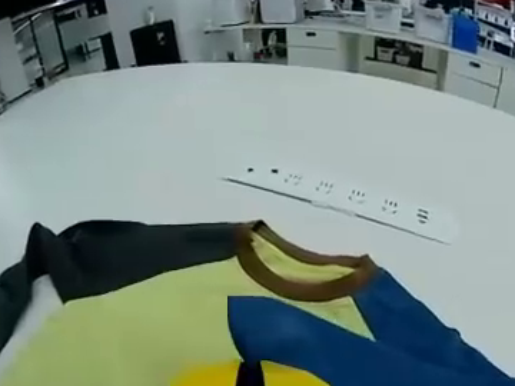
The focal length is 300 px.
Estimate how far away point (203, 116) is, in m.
0.559
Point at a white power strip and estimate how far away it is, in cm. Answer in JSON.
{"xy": [375, 205], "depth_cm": 32.4}
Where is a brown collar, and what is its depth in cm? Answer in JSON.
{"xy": [339, 288], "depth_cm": 24.5}
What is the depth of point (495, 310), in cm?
20.1
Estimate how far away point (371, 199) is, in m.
0.333
